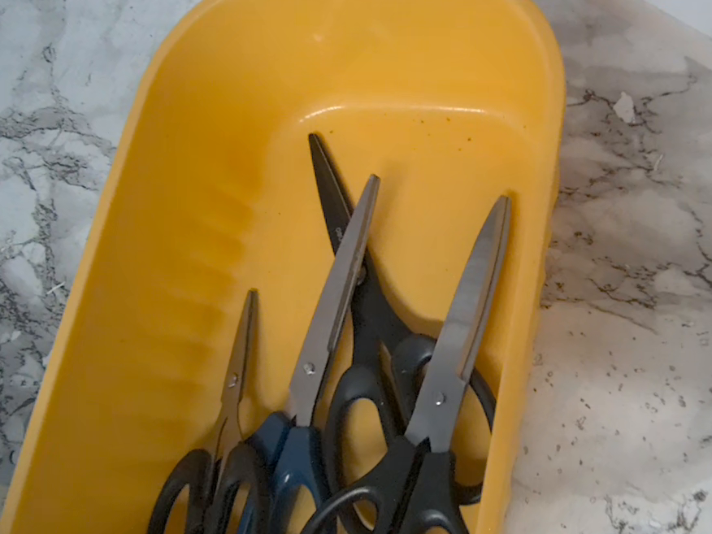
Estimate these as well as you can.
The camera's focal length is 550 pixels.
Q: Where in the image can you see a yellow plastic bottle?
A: I can't spot any yellow plastic bottle.
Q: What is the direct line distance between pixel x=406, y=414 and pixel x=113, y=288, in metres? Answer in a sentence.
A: Between pixel x=406, y=414 and pixel x=113, y=288, the distance is 0.114 metres.
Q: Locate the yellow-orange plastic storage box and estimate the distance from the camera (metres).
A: x=162, y=293, 0.242 metres
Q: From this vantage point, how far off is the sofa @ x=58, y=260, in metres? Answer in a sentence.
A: This photo doesn't show any sofa.
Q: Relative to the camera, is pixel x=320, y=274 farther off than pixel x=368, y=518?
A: yes
